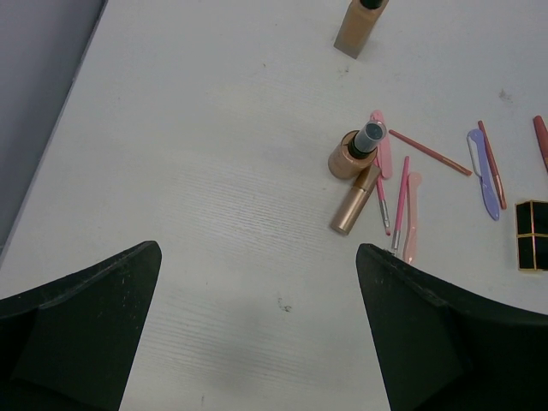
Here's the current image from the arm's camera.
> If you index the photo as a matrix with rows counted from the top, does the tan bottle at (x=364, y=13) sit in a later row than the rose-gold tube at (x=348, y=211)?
no
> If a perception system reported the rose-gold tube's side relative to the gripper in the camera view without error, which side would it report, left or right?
right
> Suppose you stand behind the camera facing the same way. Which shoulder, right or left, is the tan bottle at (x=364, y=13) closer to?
right
